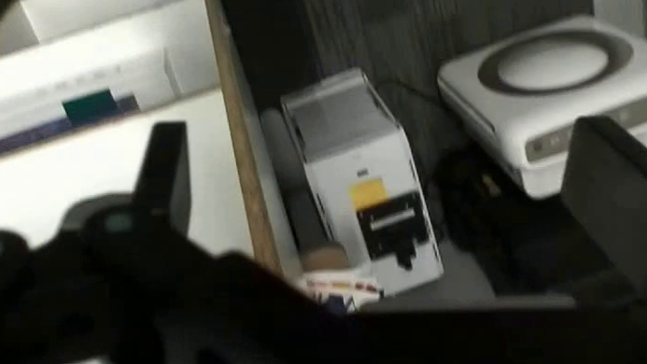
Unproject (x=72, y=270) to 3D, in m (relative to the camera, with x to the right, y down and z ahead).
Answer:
(-0.039, 0.014, 0.106)

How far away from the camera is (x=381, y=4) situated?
5.117 ft

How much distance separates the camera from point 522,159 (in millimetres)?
1366

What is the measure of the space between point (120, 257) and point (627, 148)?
0.101 metres

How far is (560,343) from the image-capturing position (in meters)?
0.091

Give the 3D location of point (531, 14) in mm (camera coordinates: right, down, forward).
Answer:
(495, -402, 1647)

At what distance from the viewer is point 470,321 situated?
9.5 cm

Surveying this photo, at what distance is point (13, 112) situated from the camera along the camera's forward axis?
2.510 feet

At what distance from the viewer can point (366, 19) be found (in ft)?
5.149

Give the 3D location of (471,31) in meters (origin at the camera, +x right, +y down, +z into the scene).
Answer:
(0.350, -0.360, 1.636)

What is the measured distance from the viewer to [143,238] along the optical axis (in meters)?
0.105

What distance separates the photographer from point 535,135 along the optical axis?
1.359m

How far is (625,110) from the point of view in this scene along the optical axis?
4.452ft
